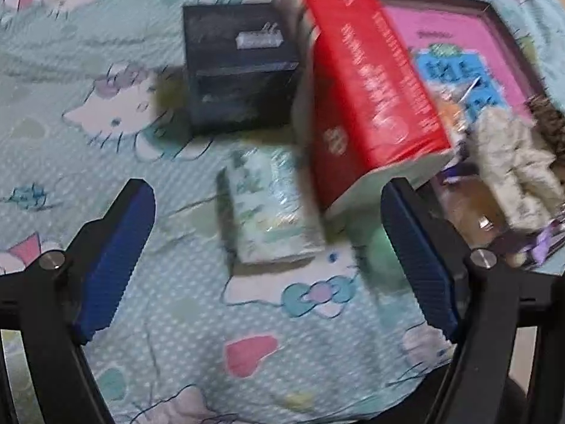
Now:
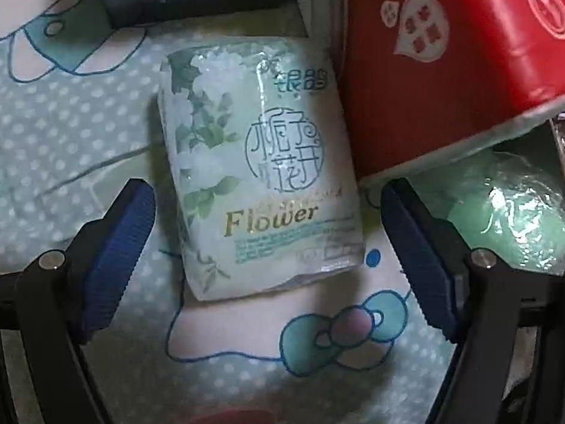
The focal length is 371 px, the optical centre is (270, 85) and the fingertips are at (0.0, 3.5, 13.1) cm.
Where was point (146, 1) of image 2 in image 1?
[214, 123]
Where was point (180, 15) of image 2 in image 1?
[231, 130]
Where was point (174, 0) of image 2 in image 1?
[229, 123]
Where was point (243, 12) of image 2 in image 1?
[263, 129]
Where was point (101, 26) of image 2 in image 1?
[185, 133]
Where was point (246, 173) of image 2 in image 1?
[267, 203]
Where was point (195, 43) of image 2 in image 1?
[242, 145]
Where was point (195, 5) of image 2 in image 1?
[240, 125]
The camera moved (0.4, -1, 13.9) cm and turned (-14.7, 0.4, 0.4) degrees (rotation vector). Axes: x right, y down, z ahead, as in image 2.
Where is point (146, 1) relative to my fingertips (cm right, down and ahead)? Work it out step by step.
Same point in image 1: (214, 123)
Lens distortion: too large to triangulate
Depth ≈ 13.7 cm
Right of the camera ≈ -4.8 cm
Down from the camera ≈ -3.3 cm
From the fingertips = (right, down, depth) - fingertips = (-4.8, -3.3, 13.7) - (0.0, 3.5, 13.1) = (-4.8, -6.8, 0.6) cm
Between the fingers? no
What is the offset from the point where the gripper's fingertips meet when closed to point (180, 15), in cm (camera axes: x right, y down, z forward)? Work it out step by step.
Same point in image 1: (231, 130)
Lens distortion: small
With the camera's turn undone = (231, 130) rotated by (14.7, -0.4, -0.4) degrees = (228, 35)
Disparity in x = 228 - 180 = 48 px
Pixels from centre = 228 - 270 = -42 px
Depth = (focal length × move right - pixels from centre × move ahead) / disparity = (371 × 0.4 - (-42) × 13.9) / 48 = (148.4 - (-583.8)) / 48 = 732.2 / 48 = 15.3 cm
Right of the camera ≈ -3.8 cm
Down from the camera ≈ -3.0 cm
From the fingertips = (right, down, depth) - fingertips = (-3.8, -3.0, 15.3) - (0.0, 3.5, 13.1) = (-3.8, -6.5, 2.2) cm
Between the fingers? no
